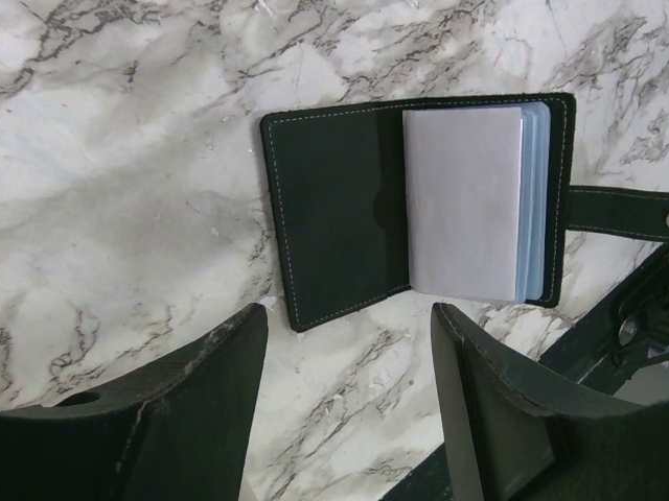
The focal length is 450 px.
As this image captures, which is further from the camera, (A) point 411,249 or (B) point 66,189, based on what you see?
(A) point 411,249

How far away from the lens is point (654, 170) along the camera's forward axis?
36.0 centimetres

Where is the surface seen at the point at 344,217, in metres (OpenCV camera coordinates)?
(0.005, -0.016, 0.222)

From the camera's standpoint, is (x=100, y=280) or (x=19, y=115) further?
(x=100, y=280)

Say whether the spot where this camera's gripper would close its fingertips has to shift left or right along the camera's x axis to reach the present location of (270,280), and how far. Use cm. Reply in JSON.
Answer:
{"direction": "left", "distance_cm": 3.6}

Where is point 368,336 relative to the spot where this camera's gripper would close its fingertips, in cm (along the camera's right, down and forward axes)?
(1.4, 2.8, 10.7)

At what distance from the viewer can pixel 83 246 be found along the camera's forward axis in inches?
6.96

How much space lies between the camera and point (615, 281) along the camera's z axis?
0.38 meters

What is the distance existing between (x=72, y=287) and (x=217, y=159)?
0.242 feet

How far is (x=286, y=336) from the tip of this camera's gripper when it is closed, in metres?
0.09

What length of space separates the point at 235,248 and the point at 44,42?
98 mm

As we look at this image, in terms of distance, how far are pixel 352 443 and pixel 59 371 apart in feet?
0.54

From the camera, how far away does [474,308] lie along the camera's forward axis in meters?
0.29

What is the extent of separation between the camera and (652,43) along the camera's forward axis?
0.31 metres

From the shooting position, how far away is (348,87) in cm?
21.0

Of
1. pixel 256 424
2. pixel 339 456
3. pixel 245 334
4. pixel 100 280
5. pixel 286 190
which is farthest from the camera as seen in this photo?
pixel 339 456

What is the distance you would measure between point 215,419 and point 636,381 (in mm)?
496

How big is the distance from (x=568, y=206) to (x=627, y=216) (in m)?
0.03

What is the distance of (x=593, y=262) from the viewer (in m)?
0.35

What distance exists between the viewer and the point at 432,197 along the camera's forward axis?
0.727ft

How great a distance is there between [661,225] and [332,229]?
0.14 meters

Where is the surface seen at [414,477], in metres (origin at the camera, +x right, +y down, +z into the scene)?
(0.057, 0.160, 0.312)

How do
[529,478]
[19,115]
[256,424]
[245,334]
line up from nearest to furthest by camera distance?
[529,478]
[245,334]
[19,115]
[256,424]

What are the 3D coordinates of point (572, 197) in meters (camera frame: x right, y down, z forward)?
(0.107, -0.024, 0.195)

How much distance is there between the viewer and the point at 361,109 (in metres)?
0.21

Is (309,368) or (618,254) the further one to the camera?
(618,254)

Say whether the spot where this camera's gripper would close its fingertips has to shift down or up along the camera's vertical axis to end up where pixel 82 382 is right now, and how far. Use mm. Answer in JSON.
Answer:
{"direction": "down", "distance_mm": 33}
